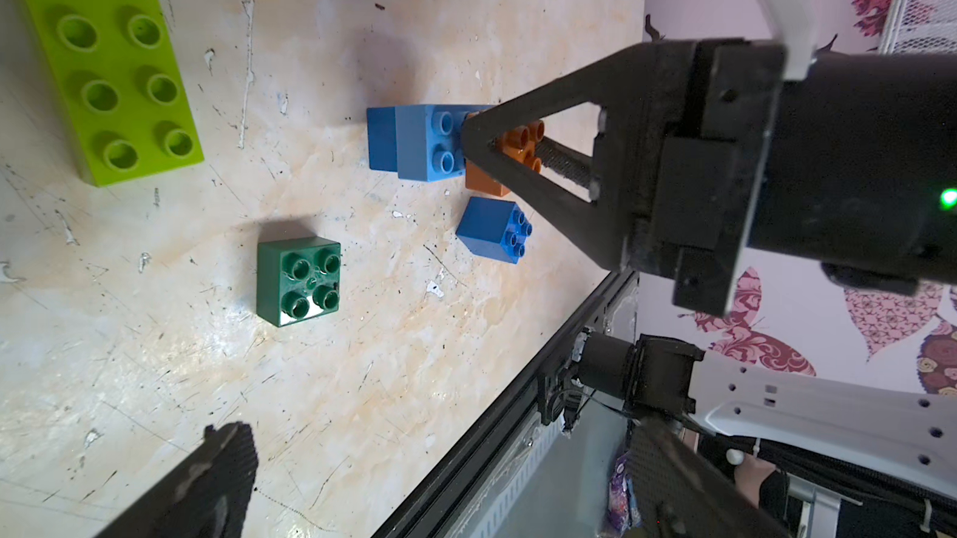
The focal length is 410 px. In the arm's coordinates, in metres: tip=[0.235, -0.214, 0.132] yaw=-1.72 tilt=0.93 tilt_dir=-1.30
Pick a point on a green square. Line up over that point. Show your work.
Green square: pixel (297, 293)
Going straight down, the gripper lands at: (214, 320)
Gap right in the picture ~ 0.027 m
Gap up in the picture ~ 0.009 m
Picture right, in the arm's axes = (cos(yaw), sin(yaw)) = (cos(-1.72), sin(-1.72)) = (-0.149, -0.989)
Picture up, in the arm's axes = (-sin(yaw), cos(yaw)) = (0.989, -0.149)
Move = gap right * picture right + gap up * picture up = 0.027 * (-0.149, -0.989) + 0.009 * (0.989, -0.149) = (0.005, -0.028) m
New position = tip + move = (0.235, -0.214) + (0.005, -0.028) = (0.240, -0.242) m
Length of the move = sqrt(0.005**2 + (-0.028)**2) = 0.028 m
Lined up already (within 0.02 m)? 0.028 >= 0.02, so no
